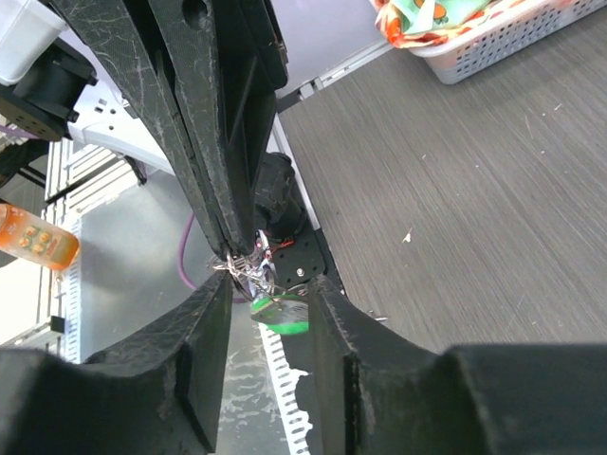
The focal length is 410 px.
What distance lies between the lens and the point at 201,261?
650 mm

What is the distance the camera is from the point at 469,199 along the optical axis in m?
0.523

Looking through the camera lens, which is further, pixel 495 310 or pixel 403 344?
pixel 495 310

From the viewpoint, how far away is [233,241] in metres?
0.145

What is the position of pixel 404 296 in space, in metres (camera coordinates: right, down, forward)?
(0.121, 0.083, 0.503)

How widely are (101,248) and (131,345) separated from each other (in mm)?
766

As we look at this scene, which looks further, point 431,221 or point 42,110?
point 431,221

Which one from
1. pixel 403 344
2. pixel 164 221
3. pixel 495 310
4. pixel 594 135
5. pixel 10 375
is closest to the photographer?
pixel 10 375

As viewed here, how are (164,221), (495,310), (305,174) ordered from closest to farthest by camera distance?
(495,310)
(305,174)
(164,221)

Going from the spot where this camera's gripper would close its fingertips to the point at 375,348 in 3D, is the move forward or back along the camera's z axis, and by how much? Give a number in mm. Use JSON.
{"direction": "back", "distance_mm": 69}

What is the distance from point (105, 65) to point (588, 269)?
0.487 m

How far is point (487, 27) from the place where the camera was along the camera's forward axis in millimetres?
507

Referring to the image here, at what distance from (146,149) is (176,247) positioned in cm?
27.1

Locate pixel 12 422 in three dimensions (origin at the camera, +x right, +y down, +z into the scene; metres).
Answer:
(-0.023, 0.016, 0.031)

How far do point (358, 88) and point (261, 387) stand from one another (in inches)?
18.84

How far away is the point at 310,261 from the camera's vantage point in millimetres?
565

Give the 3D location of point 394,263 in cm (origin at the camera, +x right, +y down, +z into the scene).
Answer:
(11.4, 4.5, 52.6)

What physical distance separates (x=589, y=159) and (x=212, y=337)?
0.529m

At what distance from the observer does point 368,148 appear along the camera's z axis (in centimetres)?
61.6

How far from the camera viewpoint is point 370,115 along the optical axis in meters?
0.642

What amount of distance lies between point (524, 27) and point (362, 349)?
0.598m

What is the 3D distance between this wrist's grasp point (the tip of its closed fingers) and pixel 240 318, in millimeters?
448

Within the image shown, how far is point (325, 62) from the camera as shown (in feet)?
2.496

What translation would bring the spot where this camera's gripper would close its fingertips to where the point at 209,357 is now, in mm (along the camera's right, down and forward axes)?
(-11, 13, -47)

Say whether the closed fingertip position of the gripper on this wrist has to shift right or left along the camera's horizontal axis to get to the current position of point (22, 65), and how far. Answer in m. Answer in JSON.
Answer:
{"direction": "left", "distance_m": 0.237}

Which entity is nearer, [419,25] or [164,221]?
[419,25]

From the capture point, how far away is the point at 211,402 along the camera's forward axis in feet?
0.354
